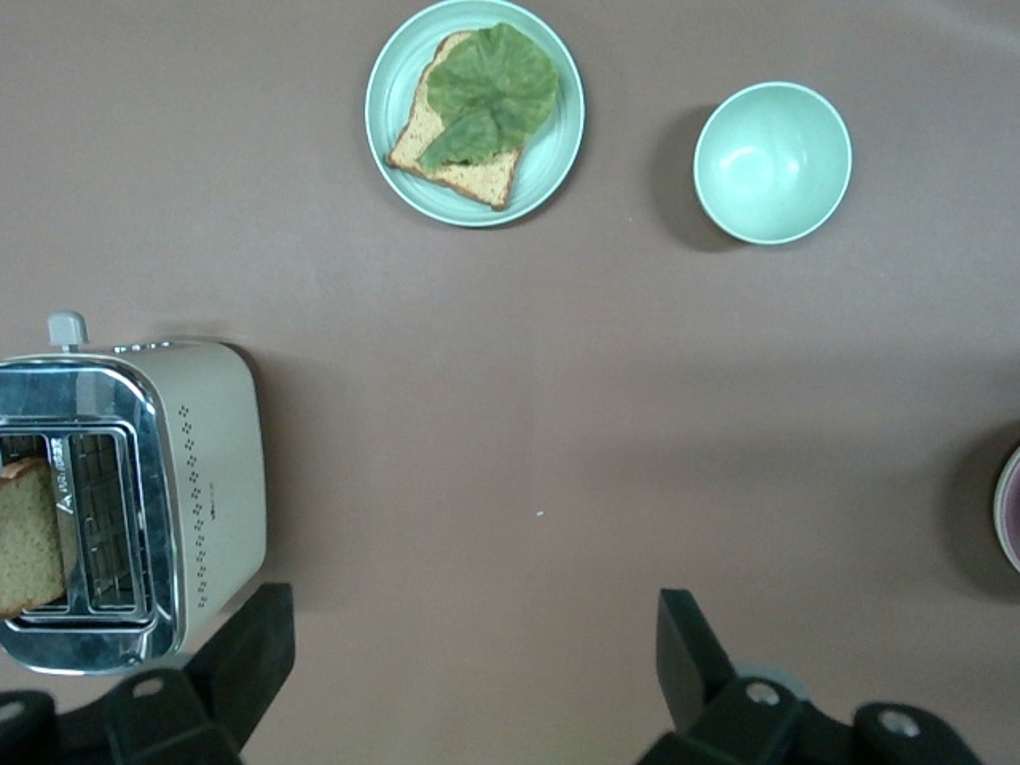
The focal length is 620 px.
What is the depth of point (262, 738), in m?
0.673
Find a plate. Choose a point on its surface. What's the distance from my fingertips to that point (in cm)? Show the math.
Where the fingertips would meet: at (476, 623), depth: about 16.4 cm
Plate: at (553, 147), depth: about 57.0 cm
Forward = object depth - fingertip depth = 57.0 - 16.4 = 40.6 cm
Right of the fingertips: about 4.6 cm
Down from the fingertips: about -28.6 cm
Distance = sqrt(forward^2 + right^2 + down^2) = sqrt(40.6^2 + 4.6^2 + (-28.6)^2) = 49.9 cm
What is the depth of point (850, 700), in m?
0.650
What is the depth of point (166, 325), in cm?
61.2
